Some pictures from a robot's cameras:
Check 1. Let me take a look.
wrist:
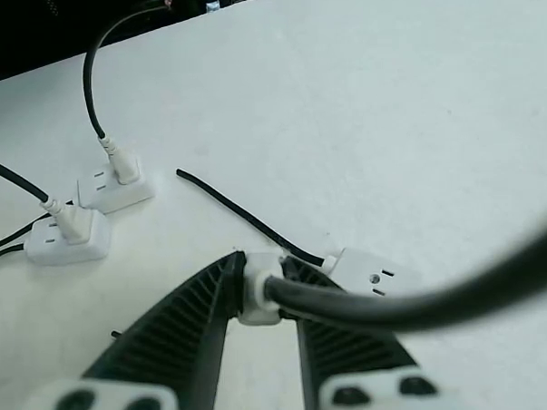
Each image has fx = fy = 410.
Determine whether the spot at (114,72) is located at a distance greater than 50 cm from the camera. No
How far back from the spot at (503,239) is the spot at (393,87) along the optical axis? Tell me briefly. About 6.5 cm.
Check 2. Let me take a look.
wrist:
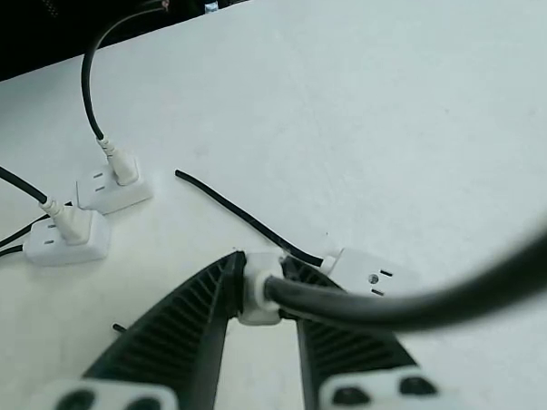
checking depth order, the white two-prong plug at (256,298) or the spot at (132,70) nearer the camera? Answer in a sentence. The white two-prong plug at (256,298) is nearer the lens.
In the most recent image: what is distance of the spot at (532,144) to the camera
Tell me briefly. Looks like 26.5 cm.
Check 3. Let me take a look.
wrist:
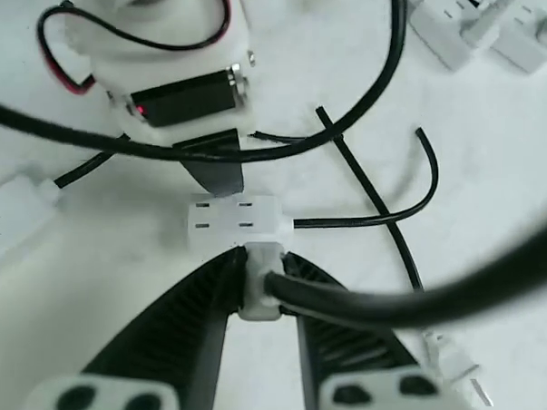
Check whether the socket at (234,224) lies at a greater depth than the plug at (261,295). Yes
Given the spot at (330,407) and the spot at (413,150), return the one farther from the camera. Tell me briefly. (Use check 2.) the spot at (413,150)
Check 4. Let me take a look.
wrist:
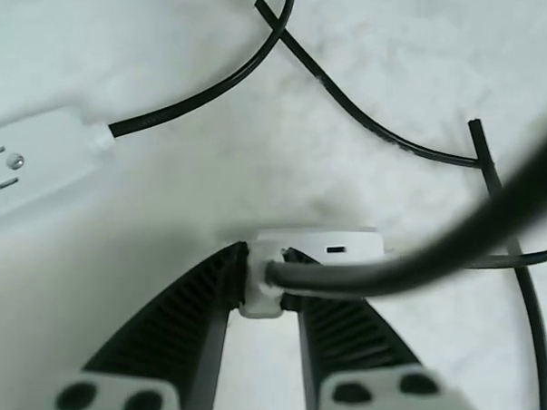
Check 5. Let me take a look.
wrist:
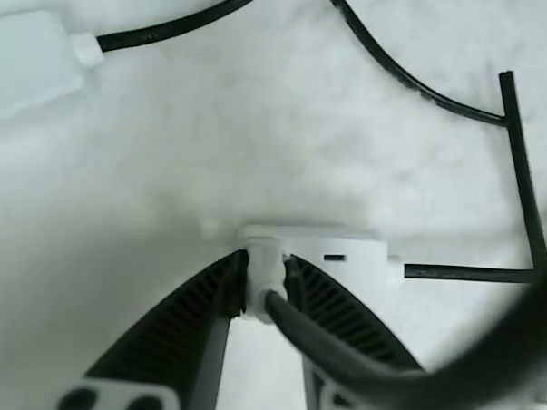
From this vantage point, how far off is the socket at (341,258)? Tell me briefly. Approximately 14.4 cm.
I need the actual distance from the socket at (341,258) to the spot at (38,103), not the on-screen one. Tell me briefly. Around 11.2 cm, point to point.
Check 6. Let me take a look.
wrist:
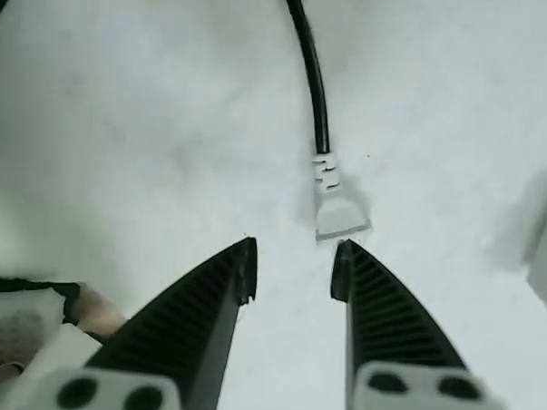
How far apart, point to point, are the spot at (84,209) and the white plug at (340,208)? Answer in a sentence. My estimate is 11.4 cm.
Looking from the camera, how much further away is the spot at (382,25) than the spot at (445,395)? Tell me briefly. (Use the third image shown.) About 19.1 cm.
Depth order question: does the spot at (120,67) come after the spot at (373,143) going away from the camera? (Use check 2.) Yes
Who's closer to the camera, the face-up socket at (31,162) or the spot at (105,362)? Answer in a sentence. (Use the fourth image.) The nearer one is the spot at (105,362).
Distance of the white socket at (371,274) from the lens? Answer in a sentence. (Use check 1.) That's 22.5 cm.
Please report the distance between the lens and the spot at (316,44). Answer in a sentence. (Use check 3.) I'd estimate 25.7 cm.
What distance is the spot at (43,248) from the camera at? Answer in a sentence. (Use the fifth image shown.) The spot at (43,248) sits about 13.4 cm away.
